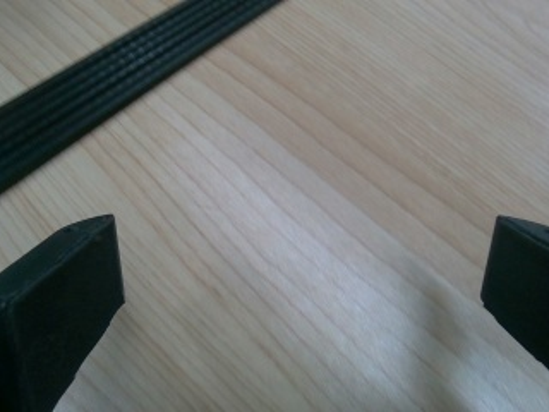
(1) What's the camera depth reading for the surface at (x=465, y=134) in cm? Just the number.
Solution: 13.9
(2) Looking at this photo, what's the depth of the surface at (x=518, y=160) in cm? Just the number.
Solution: 13.3
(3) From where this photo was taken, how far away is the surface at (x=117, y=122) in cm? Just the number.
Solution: 14.7
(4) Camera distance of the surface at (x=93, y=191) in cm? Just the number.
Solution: 13.3
